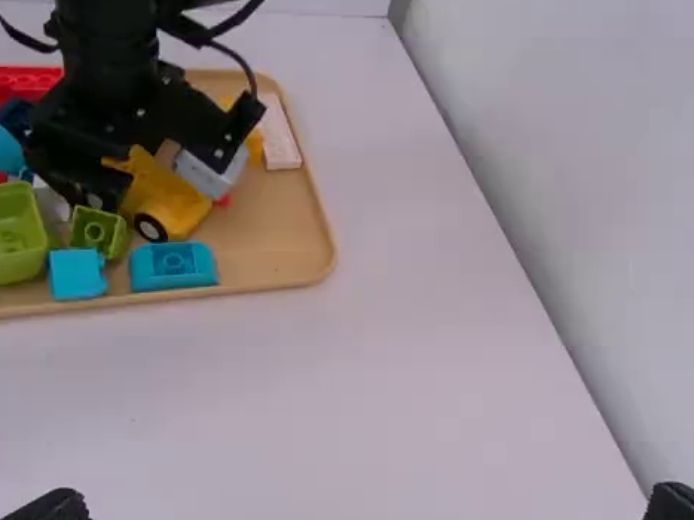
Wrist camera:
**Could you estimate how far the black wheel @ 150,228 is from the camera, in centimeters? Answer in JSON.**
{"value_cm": 45.6}

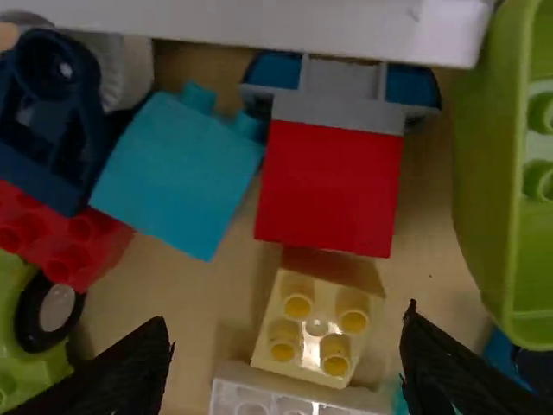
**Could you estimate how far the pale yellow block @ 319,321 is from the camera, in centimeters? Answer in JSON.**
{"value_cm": 10.3}

